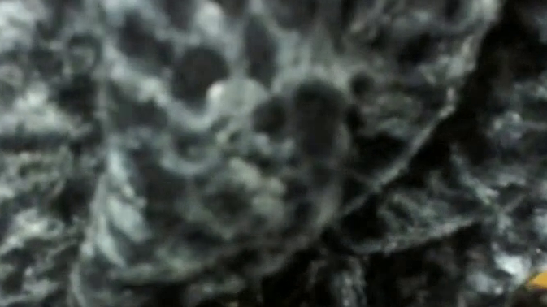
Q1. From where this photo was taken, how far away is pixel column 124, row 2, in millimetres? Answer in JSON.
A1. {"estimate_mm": 67}

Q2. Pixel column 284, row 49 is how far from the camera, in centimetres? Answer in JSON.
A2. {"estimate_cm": 7.1}

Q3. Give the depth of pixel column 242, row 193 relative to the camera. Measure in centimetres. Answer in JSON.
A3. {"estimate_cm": 8.6}

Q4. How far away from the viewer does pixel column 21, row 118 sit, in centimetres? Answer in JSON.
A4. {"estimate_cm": 8.0}

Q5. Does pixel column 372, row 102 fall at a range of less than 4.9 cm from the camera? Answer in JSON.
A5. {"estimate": false}

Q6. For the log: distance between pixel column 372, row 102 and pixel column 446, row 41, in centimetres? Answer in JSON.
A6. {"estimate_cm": 1.3}

